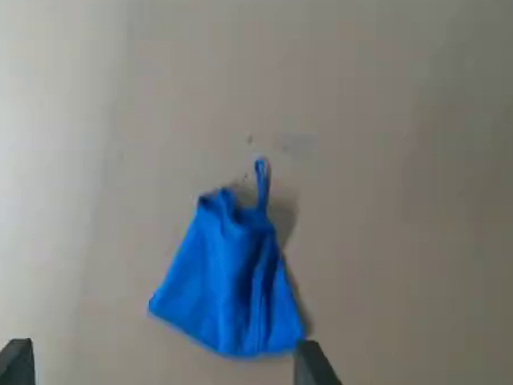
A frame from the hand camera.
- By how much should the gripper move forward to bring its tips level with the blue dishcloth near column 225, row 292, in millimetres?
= 260
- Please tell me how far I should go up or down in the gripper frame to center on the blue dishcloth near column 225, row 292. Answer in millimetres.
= 75 down
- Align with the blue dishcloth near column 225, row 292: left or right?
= right
